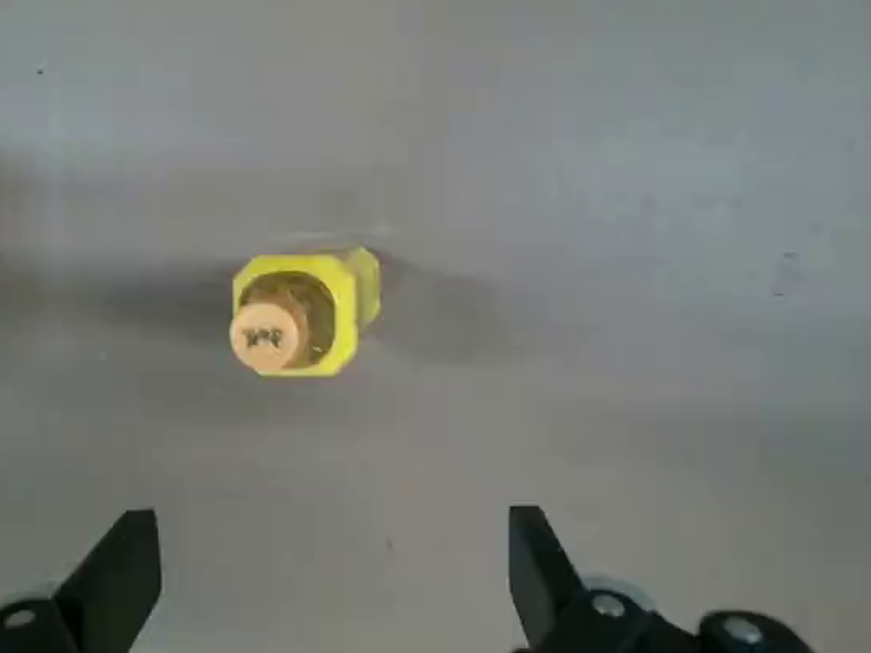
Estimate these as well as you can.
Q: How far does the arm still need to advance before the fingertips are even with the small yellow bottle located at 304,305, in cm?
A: Approximately 13.0 cm.
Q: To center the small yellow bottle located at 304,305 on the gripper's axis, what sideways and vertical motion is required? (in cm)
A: Shift 2.3 cm left and 3.6 cm up.
